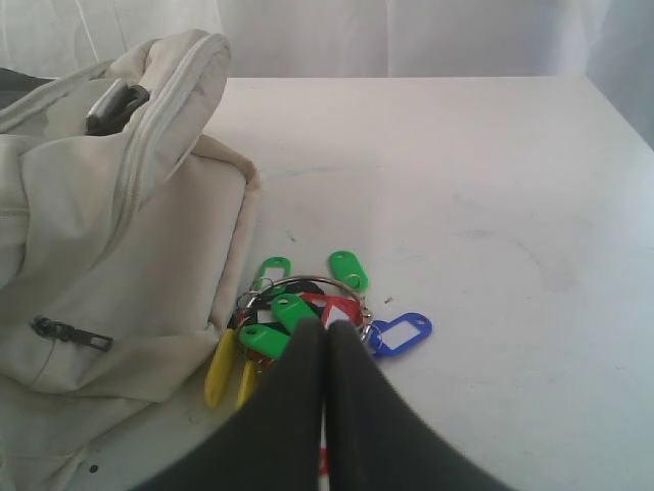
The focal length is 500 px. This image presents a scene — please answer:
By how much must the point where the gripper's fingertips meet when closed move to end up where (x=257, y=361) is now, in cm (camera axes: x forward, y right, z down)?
(17.3, -4.0, 4.8)

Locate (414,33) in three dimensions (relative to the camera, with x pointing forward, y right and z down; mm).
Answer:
(729, 127, -274)

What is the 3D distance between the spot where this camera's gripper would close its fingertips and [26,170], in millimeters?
155

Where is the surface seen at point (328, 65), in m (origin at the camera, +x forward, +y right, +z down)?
(0.773, 0.004, -0.241)

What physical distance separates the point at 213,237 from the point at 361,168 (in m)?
0.192

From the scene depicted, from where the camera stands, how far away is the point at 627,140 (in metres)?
0.523

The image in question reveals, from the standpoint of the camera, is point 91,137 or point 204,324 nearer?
point 91,137

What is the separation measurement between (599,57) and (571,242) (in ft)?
1.510

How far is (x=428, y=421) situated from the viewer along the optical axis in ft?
0.913

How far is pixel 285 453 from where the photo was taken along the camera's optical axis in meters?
0.066

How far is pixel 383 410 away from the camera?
0.261ft

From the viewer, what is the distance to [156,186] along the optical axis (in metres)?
0.244

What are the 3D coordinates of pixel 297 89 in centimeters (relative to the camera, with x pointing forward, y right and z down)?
(68.3, -3.8, -18.2)

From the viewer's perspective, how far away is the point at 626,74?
735 millimetres

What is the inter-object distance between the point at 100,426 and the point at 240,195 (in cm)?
21.4

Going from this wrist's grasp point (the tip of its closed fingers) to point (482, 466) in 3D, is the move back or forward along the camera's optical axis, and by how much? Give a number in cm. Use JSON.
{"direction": "forward", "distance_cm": 13.7}

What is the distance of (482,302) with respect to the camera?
0.349 meters

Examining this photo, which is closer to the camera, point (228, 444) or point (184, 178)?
point (228, 444)

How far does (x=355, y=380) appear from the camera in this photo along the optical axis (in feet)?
0.290

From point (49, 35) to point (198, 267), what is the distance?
2.214ft

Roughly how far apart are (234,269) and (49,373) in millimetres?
132

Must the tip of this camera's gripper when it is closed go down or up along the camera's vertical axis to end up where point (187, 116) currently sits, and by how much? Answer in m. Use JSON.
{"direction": "up", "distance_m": 0.090}

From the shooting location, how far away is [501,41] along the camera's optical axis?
725 millimetres

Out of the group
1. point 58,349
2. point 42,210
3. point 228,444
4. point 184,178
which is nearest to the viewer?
point 228,444

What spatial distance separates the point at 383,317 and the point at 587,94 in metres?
0.455

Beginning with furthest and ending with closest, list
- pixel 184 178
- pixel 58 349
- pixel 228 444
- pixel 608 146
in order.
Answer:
pixel 608 146
pixel 184 178
pixel 58 349
pixel 228 444

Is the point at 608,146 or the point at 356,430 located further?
the point at 608,146
